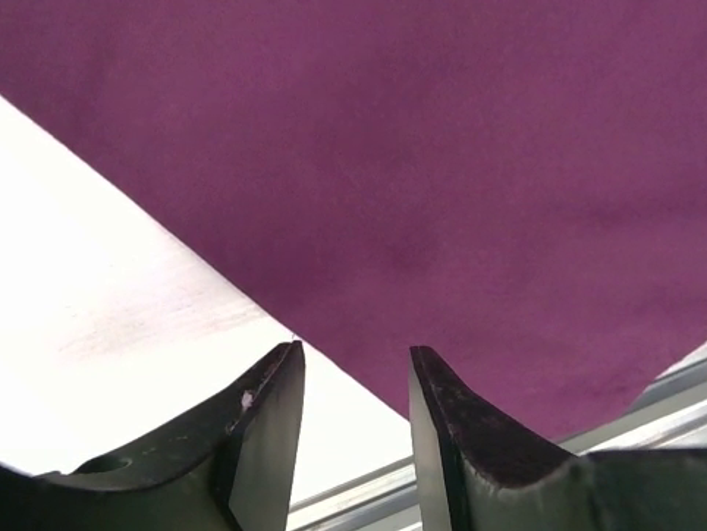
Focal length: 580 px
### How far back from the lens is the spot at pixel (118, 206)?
15.8 cm

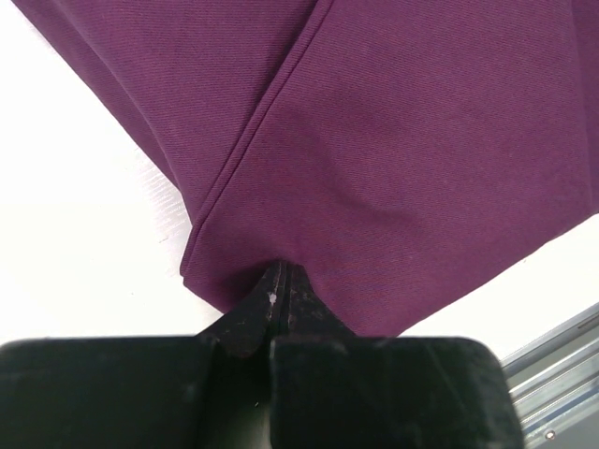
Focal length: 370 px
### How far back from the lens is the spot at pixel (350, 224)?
16.1 cm

